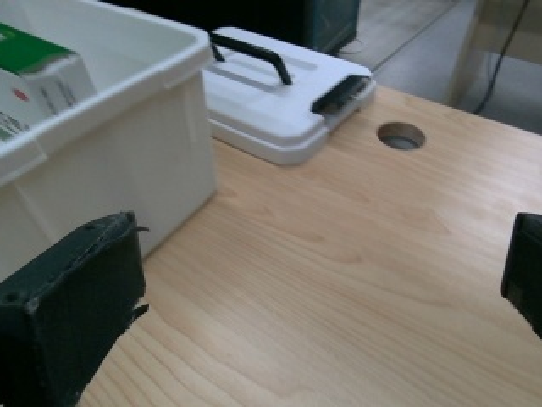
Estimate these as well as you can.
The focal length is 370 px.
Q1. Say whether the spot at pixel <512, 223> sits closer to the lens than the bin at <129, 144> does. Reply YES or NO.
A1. NO

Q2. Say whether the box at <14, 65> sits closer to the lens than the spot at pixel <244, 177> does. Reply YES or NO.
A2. YES

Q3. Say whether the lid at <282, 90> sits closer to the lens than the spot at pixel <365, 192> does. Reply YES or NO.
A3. NO

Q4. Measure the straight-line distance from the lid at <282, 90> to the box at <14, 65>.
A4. Looks like 24.8 centimeters.

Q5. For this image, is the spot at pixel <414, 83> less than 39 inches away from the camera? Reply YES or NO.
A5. NO

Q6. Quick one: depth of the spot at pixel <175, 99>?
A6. Depth: 22.2 centimeters.

